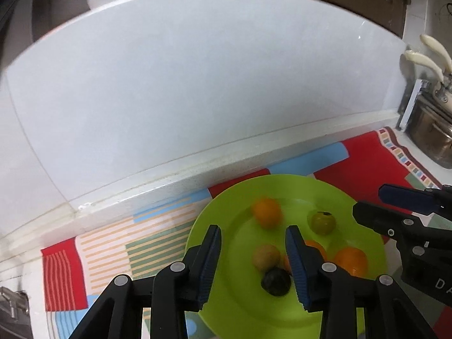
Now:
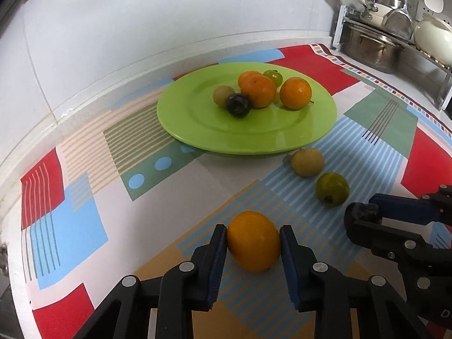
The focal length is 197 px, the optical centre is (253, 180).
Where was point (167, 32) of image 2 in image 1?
[205, 127]
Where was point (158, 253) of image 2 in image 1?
out of view
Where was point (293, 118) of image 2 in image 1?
hidden
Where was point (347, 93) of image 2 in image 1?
hidden
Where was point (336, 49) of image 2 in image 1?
[402, 129]
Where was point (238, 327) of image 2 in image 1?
out of view
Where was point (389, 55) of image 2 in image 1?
out of view
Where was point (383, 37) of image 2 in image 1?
out of view
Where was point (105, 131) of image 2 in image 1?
[128, 246]
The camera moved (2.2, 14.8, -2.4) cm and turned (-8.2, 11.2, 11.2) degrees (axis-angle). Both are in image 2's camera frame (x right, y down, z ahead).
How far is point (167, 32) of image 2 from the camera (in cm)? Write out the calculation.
Match in image 1: (205, 127)
Lens distortion: too large to triangulate
Estimated depth ≈ 21.1 cm
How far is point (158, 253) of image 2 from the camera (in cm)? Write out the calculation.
Match in image 1: out of view, so can't triangulate
Estimated depth ≈ 12.4 cm
